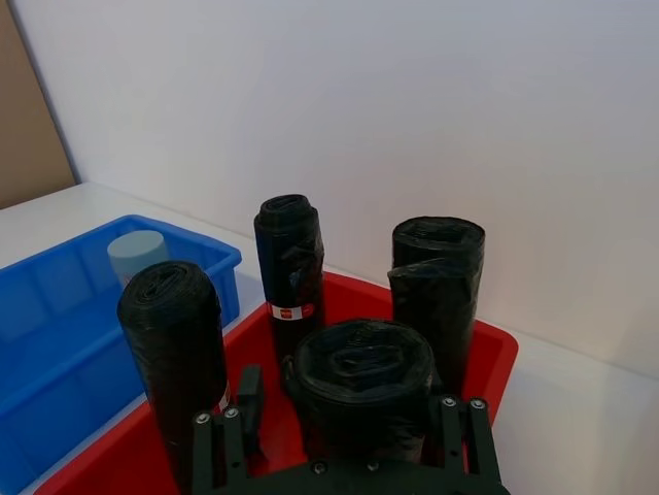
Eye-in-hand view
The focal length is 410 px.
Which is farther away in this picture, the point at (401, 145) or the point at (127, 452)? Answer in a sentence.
The farther one is the point at (401, 145).

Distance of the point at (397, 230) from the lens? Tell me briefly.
Maybe 22.0 cm.

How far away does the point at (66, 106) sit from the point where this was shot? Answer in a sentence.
The point at (66, 106) sits about 67.7 cm away.

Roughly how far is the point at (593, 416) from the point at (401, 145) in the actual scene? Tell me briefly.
Roughly 26.4 cm in a straight line.

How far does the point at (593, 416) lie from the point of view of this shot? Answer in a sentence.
It's about 30.2 cm away.

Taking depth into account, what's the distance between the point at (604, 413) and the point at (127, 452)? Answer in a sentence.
I get 33.2 cm.

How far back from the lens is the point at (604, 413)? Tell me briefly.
Depth: 30.4 cm.

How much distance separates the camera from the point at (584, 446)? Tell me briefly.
Around 28.3 cm.

